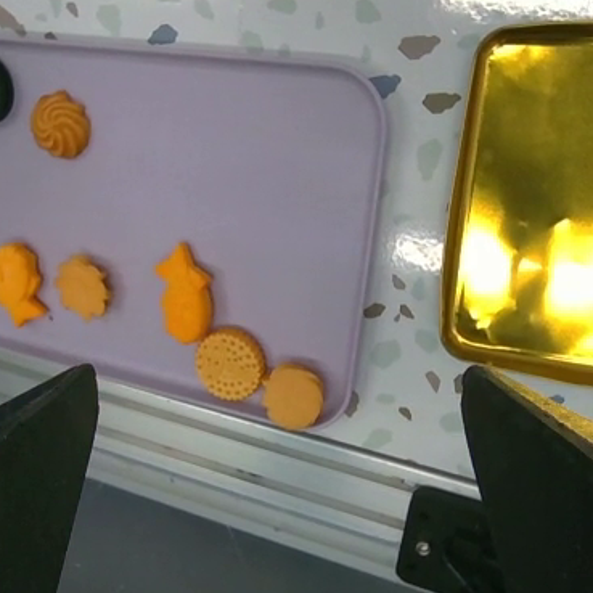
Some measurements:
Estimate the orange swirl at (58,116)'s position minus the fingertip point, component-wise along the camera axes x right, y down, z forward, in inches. (-5.5, -5.4, 9.7)
